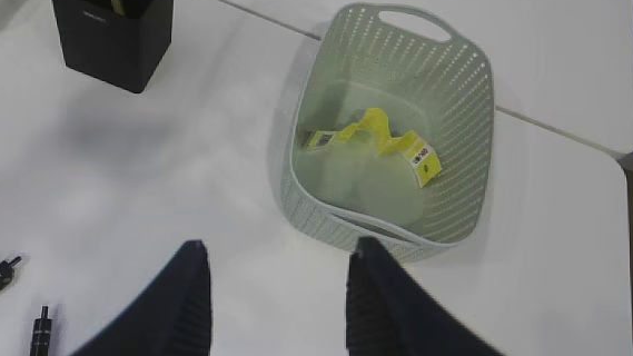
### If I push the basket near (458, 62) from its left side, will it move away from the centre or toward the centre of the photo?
away from the centre

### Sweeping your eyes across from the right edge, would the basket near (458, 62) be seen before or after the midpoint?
before

